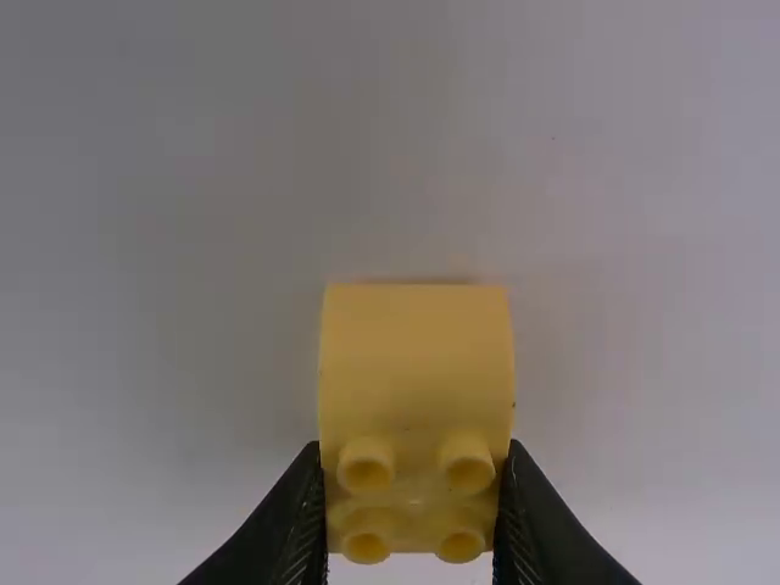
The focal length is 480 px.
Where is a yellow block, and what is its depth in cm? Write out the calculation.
Pixel: (418, 356)
Edges: (416, 284), (416, 551)
Apparent size = 551 - 284 = 267 px
Real size ≈ 4.8 cm
Depth = focal length · real size / apparent size = 480 · 4.8 / 267 = 8.6 cm
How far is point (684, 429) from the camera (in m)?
0.118
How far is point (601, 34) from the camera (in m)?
0.077
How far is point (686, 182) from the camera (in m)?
0.090
